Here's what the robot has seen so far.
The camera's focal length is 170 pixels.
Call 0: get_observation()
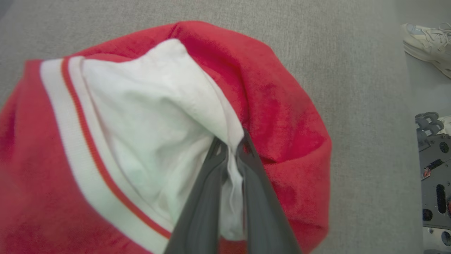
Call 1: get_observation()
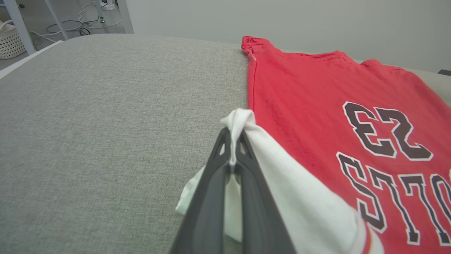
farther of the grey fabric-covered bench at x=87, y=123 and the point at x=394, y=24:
the point at x=394, y=24
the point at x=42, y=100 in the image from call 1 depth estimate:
19.2 centimeters
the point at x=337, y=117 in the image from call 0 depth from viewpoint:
14.8 centimeters
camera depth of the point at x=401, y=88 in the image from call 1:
28.0 centimeters
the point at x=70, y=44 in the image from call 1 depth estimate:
30.3 centimeters
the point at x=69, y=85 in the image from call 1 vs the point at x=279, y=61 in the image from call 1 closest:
the point at x=69, y=85 in the image from call 1
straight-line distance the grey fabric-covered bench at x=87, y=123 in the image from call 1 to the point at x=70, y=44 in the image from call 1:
24.1 centimeters
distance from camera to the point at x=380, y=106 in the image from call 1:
23.1 centimeters
